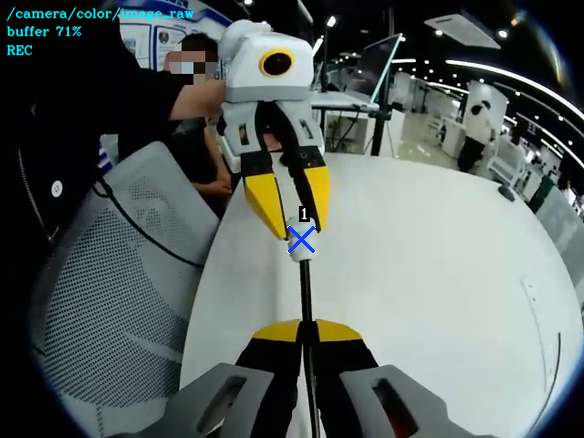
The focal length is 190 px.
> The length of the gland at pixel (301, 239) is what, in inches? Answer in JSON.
{"result_in": 1.1}
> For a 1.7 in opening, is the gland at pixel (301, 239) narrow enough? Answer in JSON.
{"result": true}
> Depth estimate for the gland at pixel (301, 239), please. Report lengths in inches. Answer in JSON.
{"result_in": 4.9}
